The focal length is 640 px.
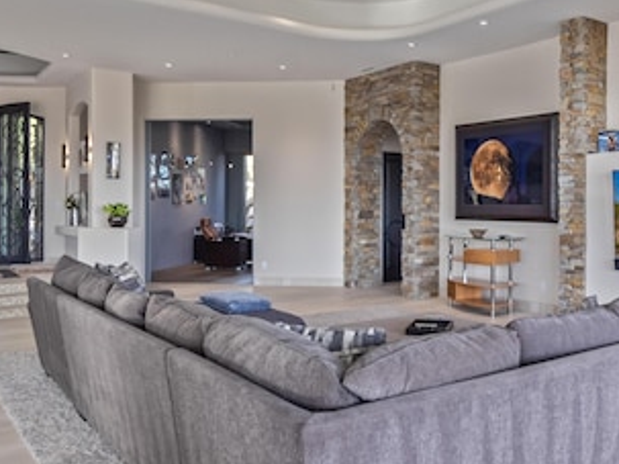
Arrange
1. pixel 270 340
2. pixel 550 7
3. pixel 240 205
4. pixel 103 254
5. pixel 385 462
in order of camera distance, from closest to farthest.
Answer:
pixel 385 462
pixel 270 340
pixel 550 7
pixel 103 254
pixel 240 205

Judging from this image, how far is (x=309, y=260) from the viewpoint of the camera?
34.2 feet

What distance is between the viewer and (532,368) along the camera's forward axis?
2252 mm

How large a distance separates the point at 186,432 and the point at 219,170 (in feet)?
38.3

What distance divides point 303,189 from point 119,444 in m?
7.24

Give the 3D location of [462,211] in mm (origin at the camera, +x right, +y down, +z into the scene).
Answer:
(2059, -273, 8398)

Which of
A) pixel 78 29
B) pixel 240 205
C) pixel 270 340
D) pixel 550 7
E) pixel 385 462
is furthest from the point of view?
pixel 240 205

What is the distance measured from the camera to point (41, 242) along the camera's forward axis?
11634 mm

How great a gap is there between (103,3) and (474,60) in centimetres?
451

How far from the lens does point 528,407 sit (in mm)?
2182

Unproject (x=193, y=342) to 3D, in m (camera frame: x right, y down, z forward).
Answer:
(-0.44, 0.43, 2.65)

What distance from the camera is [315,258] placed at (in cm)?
1041

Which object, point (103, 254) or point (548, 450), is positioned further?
point (103, 254)

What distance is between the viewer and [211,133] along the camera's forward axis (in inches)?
528

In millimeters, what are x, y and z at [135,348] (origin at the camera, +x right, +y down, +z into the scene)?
(-717, 489, 2917)

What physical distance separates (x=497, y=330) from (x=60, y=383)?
3.35 metres

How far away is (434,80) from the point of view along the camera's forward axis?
8739mm

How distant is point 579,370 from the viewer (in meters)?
2.33

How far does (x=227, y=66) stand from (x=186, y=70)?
0.74 metres

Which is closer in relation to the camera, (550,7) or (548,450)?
(548,450)

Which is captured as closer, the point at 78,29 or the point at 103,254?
the point at 78,29

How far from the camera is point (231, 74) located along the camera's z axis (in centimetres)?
981

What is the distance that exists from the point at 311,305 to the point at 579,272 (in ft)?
11.3
